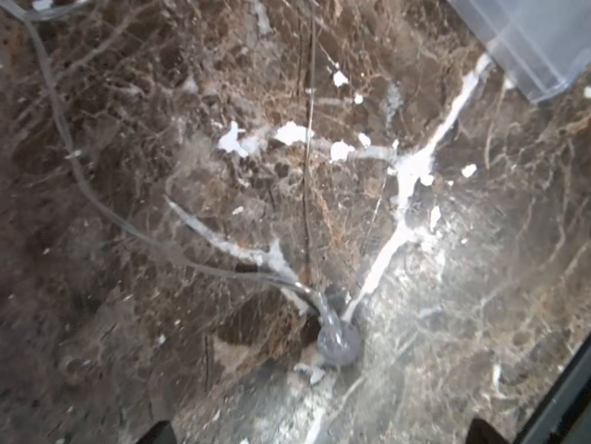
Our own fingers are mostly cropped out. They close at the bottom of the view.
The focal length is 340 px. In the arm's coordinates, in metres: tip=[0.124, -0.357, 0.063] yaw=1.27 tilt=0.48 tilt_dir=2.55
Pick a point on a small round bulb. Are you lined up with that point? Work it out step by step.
Small round bulb: at (338, 341)
Spot straight below the gripper: (301, 372)
Offset right in the picture: about 0.016 m
Offset up in the picture: about 0.012 m
Picture right, in the arm's axes = (cos(yaw), sin(yaw)) = (cos(1.27), sin(1.27)) = (0.296, 0.955)
Picture up, in the arm's axes = (-sin(yaw), cos(yaw)) = (-0.955, 0.296)
Move = offset right * picture right + offset up * picture up = 0.016 * (0.296, 0.955) + 0.012 * (-0.955, 0.296) = (-0.007, 0.019) m
Target = tip + move = (0.124, -0.357) + (-0.007, 0.019) = (0.117, -0.338) m
Distance to move = sqrt((-0.007)^2 + 0.019^2) = 0.02025 m
Lined up (within 0.02 m)? 0.02025 >= 0.02, so no
